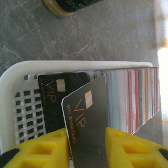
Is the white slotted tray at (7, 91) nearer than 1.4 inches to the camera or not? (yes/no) no
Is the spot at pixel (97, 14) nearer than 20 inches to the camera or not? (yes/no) yes
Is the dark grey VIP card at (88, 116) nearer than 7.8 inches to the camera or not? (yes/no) yes
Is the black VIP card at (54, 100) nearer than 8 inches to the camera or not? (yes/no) yes
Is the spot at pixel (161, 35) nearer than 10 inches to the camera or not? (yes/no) no
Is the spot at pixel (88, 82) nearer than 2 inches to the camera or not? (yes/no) no
